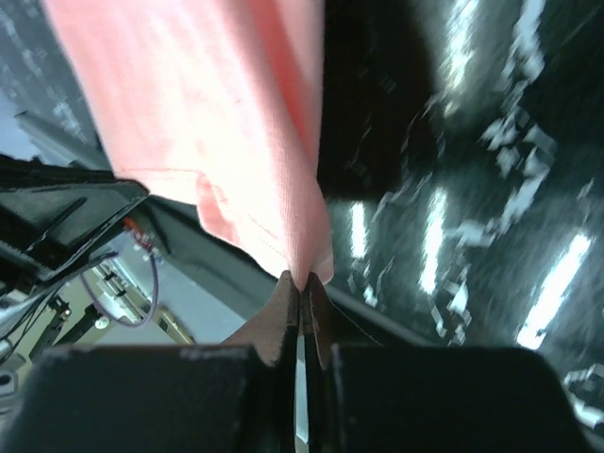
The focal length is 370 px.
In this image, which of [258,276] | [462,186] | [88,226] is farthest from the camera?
[258,276]

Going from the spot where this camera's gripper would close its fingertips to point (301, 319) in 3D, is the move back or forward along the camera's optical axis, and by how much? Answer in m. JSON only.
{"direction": "back", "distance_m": 0.049}

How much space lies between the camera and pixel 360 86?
0.124m

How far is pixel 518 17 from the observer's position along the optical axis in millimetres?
84

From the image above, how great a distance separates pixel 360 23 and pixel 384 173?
5.3 cm

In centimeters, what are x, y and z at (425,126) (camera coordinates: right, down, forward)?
(3.8, -3.3, 11.7)

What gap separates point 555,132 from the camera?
0.307 ft

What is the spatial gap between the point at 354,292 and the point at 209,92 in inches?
5.16

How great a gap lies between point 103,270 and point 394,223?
1287 millimetres

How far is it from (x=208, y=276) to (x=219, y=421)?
1.243ft

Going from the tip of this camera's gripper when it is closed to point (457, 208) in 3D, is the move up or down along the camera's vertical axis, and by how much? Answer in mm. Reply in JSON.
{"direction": "up", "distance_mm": 27}

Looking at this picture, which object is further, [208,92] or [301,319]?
[208,92]

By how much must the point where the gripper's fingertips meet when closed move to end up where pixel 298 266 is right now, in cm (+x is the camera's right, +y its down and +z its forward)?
(-0.1, -0.7, -2.0)

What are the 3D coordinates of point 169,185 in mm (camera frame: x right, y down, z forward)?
(-86, -28, 232)

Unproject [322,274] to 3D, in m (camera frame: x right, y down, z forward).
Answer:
(0.006, 0.017, 0.146)

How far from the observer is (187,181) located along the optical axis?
21.7 centimetres

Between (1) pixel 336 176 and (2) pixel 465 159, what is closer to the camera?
(2) pixel 465 159

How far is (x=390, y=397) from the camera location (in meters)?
0.031

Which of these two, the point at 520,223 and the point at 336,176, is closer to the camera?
the point at 520,223

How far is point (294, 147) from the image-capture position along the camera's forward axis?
126mm

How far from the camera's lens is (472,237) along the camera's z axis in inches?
5.22

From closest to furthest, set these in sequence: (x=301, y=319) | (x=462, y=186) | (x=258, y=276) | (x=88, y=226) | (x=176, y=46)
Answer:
1. (x=301, y=319)
2. (x=462, y=186)
3. (x=176, y=46)
4. (x=88, y=226)
5. (x=258, y=276)

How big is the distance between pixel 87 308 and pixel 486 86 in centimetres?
152.8

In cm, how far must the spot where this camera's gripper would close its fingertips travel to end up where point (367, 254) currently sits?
4.7

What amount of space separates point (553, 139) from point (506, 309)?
2.92 inches

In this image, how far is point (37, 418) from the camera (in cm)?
3.0

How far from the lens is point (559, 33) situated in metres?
0.081
